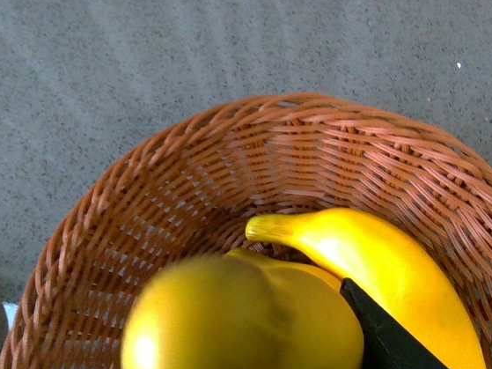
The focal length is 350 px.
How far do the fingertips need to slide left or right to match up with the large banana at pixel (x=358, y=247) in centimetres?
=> 4.2 to the right
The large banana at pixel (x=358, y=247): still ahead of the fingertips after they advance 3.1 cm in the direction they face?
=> yes
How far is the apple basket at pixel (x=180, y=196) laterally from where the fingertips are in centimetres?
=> 4.6 to the left
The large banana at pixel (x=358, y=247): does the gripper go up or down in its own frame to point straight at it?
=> down
